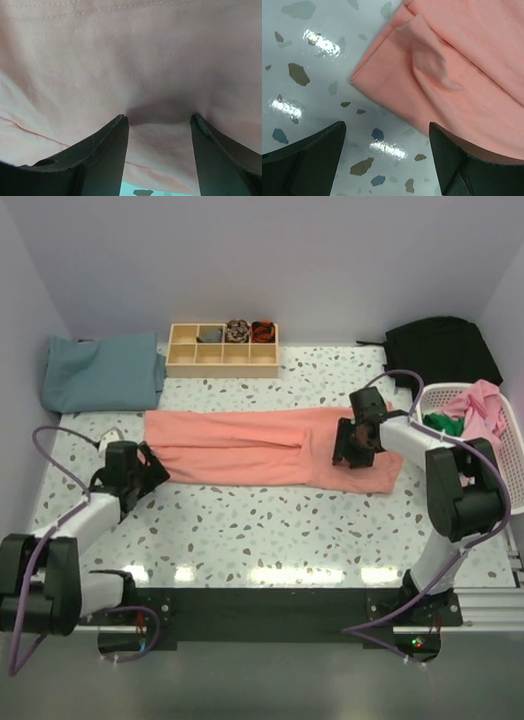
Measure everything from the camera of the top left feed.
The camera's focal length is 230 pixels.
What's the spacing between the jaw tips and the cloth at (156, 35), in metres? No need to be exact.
0.05 metres from the fingertips.
